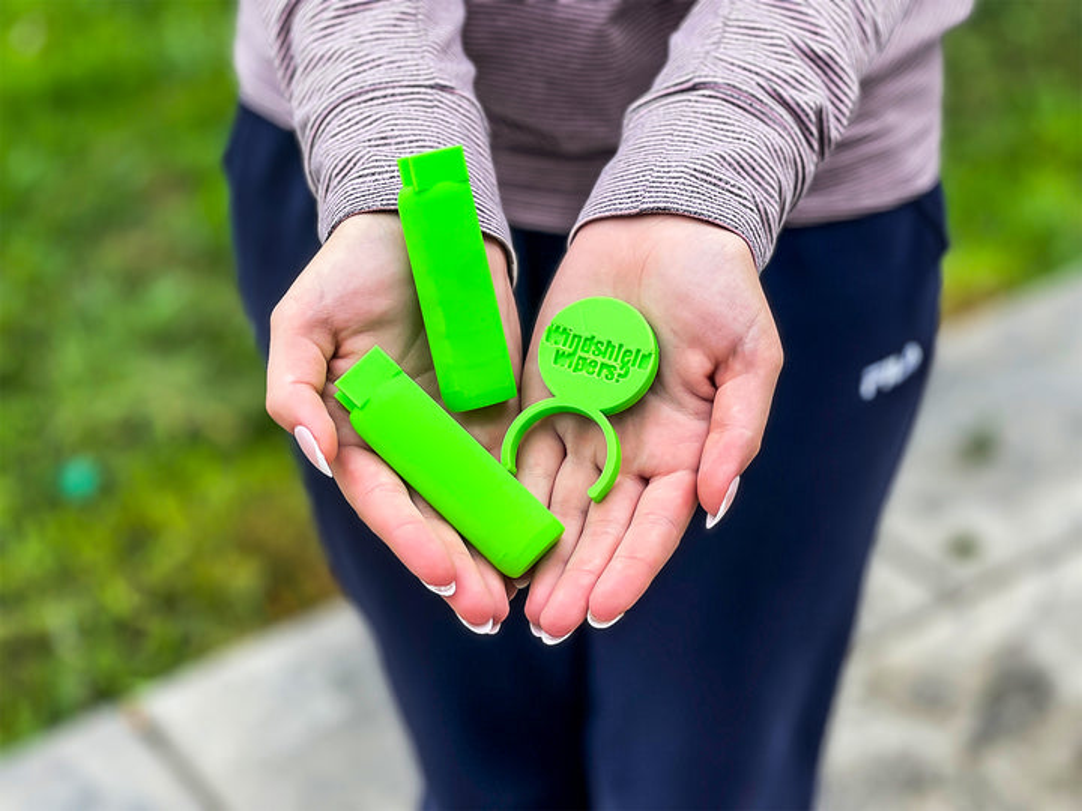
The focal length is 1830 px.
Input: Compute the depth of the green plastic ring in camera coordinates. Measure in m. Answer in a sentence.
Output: The z-distance from the camera to the green plastic ring is 0.713 metres.
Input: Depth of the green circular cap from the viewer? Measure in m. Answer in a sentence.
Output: The green circular cap sits 0.693 metres from the camera.
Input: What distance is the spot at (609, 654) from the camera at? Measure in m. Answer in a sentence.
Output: The spot at (609, 654) appears at a camera distance of 0.776 metres.
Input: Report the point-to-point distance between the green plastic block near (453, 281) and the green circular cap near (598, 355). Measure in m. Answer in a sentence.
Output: Measured in 3D, the distance from the green plastic block near (453, 281) to the green circular cap near (598, 355) is 0.062 metres.
